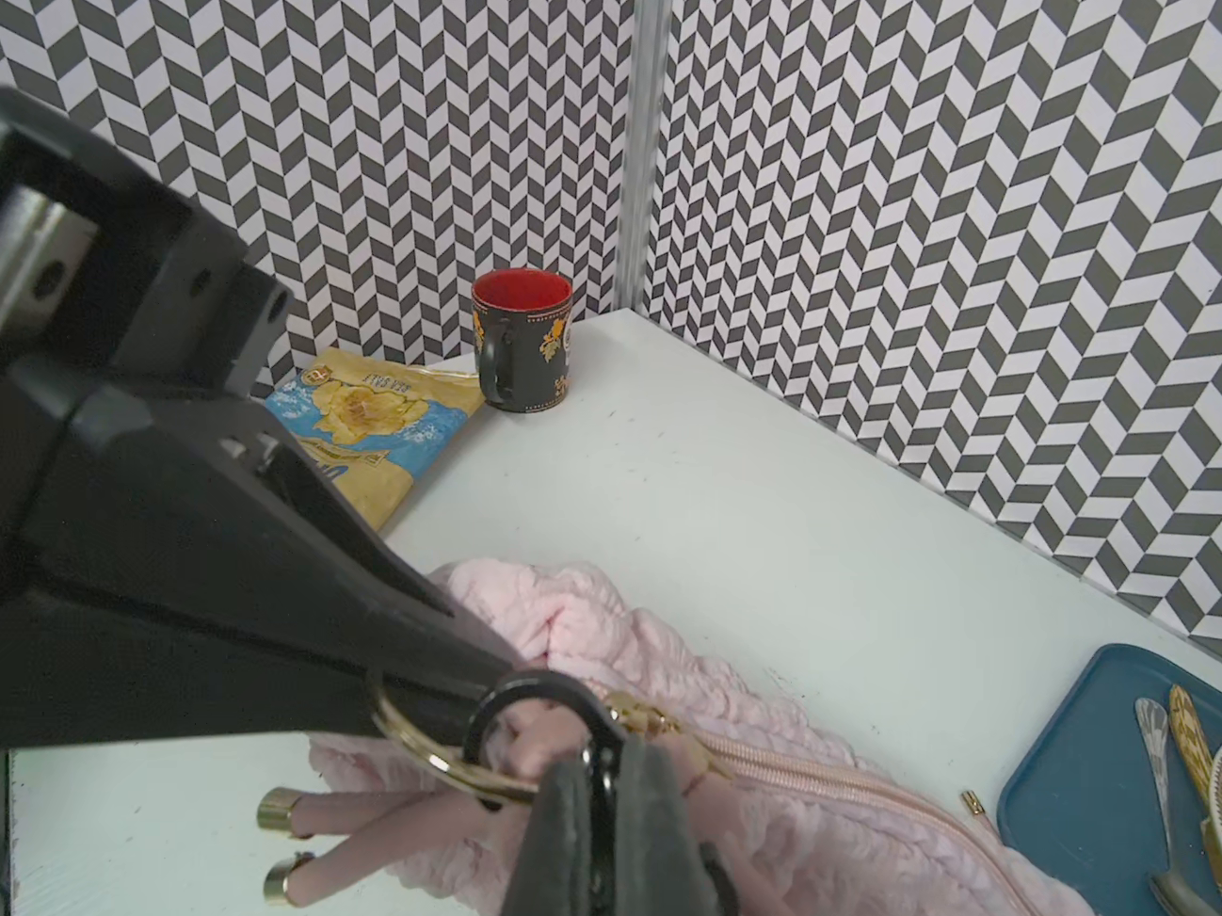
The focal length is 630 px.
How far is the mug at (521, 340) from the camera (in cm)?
59.6
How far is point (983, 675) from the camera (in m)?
0.43
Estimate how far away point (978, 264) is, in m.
0.51
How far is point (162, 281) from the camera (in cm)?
9.7
